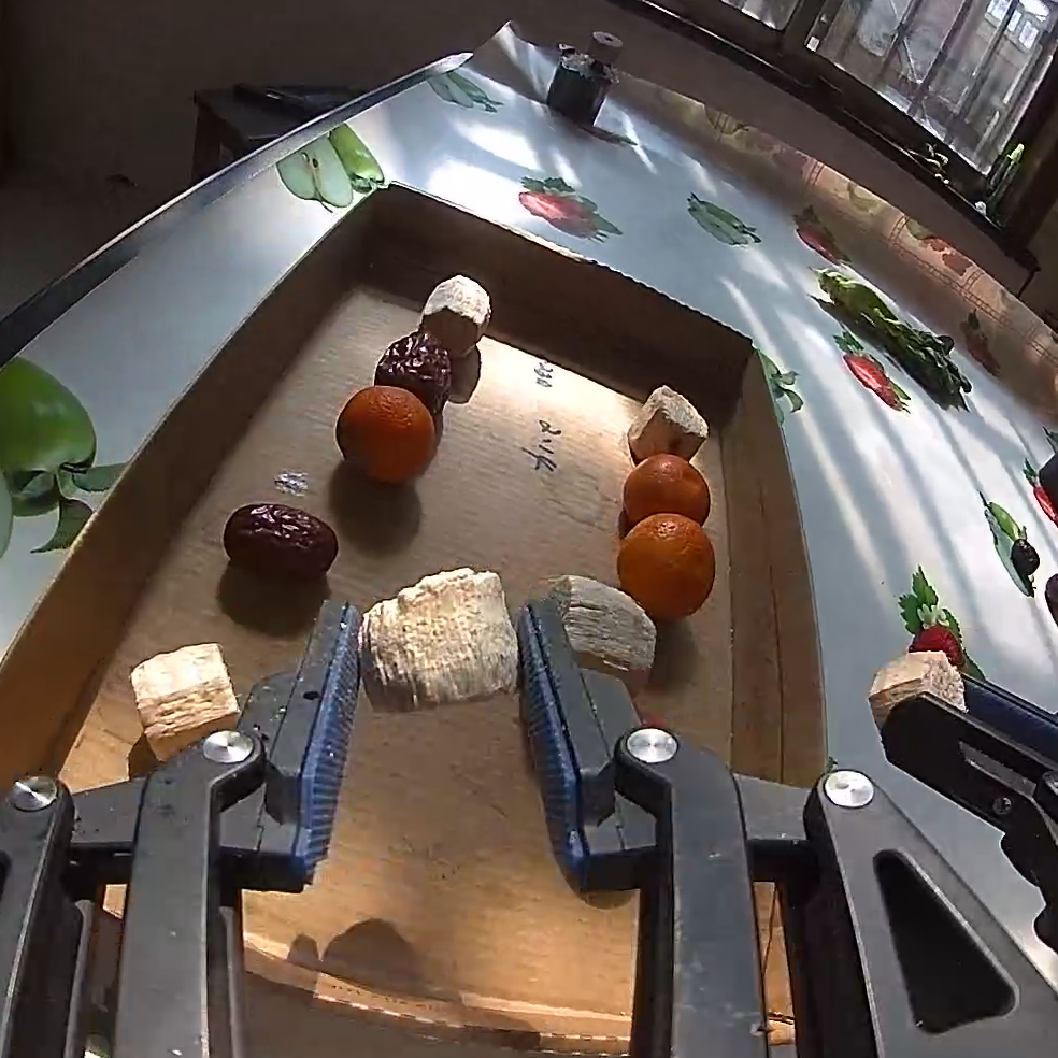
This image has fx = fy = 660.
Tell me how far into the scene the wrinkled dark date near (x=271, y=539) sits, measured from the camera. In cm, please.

about 17.6 cm

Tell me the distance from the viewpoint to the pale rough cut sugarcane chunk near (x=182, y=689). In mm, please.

about 135 mm

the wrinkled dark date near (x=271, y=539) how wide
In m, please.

about 0.020 m

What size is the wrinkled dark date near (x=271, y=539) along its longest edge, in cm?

about 3.2 cm

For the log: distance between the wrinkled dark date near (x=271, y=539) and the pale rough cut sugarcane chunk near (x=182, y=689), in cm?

about 5.2 cm

